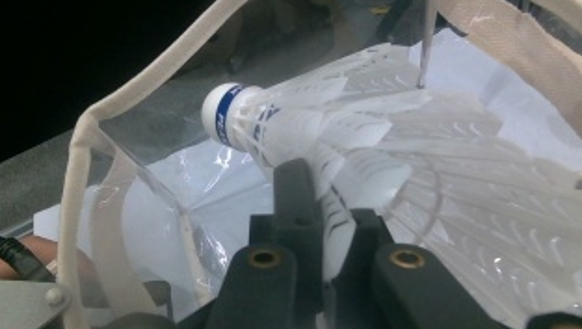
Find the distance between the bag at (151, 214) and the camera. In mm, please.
369
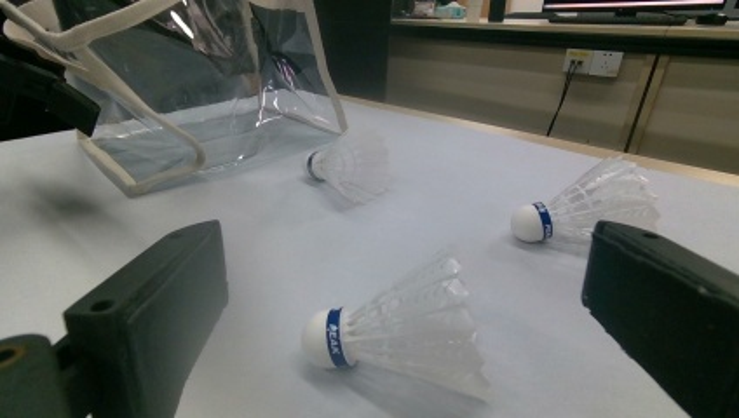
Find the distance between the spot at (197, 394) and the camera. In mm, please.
163
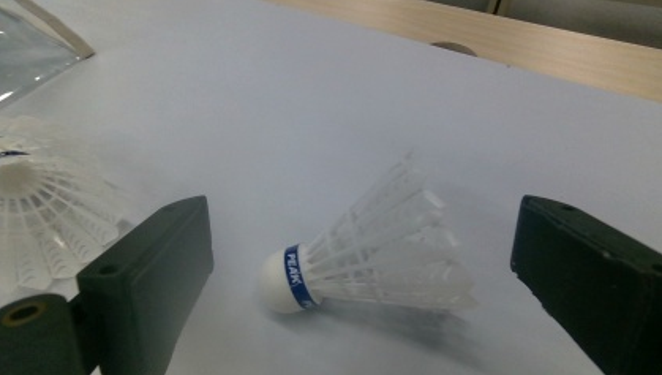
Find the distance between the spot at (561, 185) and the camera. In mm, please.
178
